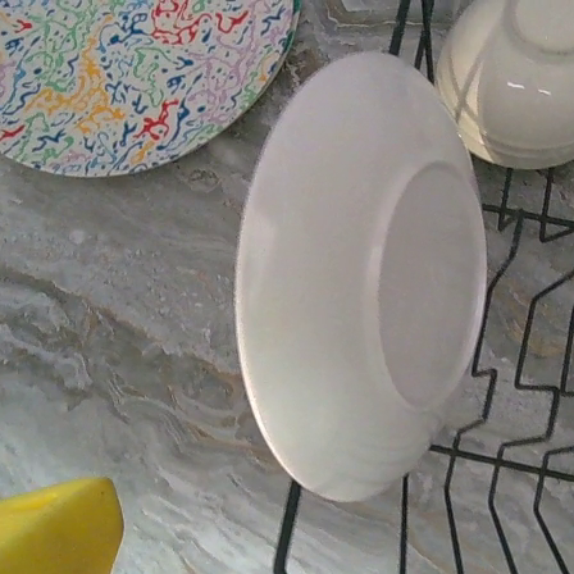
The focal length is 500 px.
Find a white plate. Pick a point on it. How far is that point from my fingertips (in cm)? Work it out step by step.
Where the fingertips would meet: at (366, 497), depth: about 9.3 cm
White plate: at (359, 269), depth: about 17.9 cm
Ahead = object depth - fingertip depth = 17.9 - 9.3 = 8.6 cm
Right of the fingertips: about -0.1 cm
Down from the fingertips: about -4.9 cm
Straight-line distance = sqrt(ahead^2 + right^2 + down^2) = sqrt(8.6^2 + (-0.1)^2 + (-4.9)^2) = 9.9 cm
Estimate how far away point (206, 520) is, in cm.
30.3
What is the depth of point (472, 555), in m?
0.295
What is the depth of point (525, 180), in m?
0.336
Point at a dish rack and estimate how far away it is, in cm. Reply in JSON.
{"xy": [285, 545], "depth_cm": 19.1}
